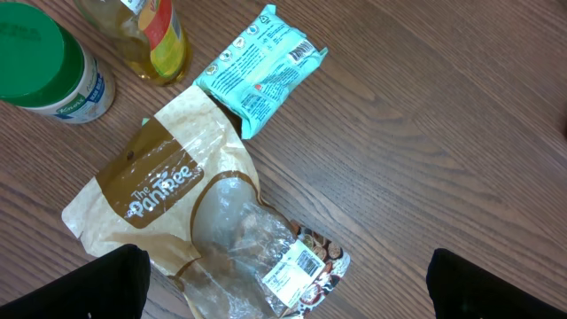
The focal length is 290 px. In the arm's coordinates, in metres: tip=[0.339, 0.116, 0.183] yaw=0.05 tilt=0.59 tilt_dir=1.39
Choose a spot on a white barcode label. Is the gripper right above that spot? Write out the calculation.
White barcode label: pixel (297, 266)
Where the gripper would land: (254, 218)
Gap right in the picture ~ 0.038 m
Gap up in the picture ~ -0.042 m
Picture right, in the arm's axes = (cos(yaw), sin(yaw)) = (cos(0.05), sin(0.05)) = (0.999, 0.050)
Picture up, in the arm's axes = (-sin(yaw), cos(yaw)) = (-0.050, 0.999)
Move = gap right * picture right + gap up * picture up = 0.038 * (0.999, 0.050) + (-0.042) * (-0.050, 0.999) = (0.040, -0.040) m
Target = tip + move = (0.339, 0.116) + (0.040, -0.040) = (0.379, 0.076) m
Distance to move = sqrt(0.040**2 + (-0.040)**2) = 0.057 m
Lined up (within 0.02 m)? 0.057 >= 0.02, so no
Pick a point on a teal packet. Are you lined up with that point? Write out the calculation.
Teal packet: pixel (261, 66)
Where the gripper would land: (254, 218)
Gap right in the picture ~ 0.004 m
Gap up in the picture ~ 0.141 m
Picture right, in the arm's axes = (cos(yaw), sin(yaw)) = (cos(0.05), sin(0.05)) = (0.999, 0.050)
Picture up, in the arm's axes = (-sin(yaw), cos(yaw)) = (-0.050, 0.999)
Move = gap right * picture right + gap up * picture up = 0.004 * (0.999, 0.050) + 0.141 * (-0.050, 0.999) = (-0.003, 0.141) m
Target = tip + move = (0.339, 0.116) + (-0.003, 0.141) = (0.336, 0.257) m
Distance to move = sqrt((-0.003)**2 + 0.141**2) = 0.141 m
Lined up (within 0.02 m)? 0.141 >= 0.02, so no
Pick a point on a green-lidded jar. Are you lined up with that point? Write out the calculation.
Green-lidded jar: pixel (44, 62)
Where the gripper would land: (254, 218)
Gap right in the picture ~ -0.145 m
Gap up in the picture ~ 0.106 m
Picture right, in the arm's axes = (cos(yaw), sin(yaw)) = (cos(0.05), sin(0.05)) = (0.999, 0.050)
Picture up, in the arm's axes = (-sin(yaw), cos(yaw)) = (-0.050, 0.999)
Move = gap right * picture right + gap up * picture up = -0.145 * (0.999, 0.050) + 0.106 * (-0.050, 0.999) = (-0.150, 0.099) m
Target = tip + move = (0.339, 0.116) + (-0.150, 0.099) = (0.189, 0.215) m
Distance to move = sqrt((-0.150)**2 + 0.099**2) = 0.180 m
Lined up (within 0.02 m)? 0.180 >= 0.02, so no
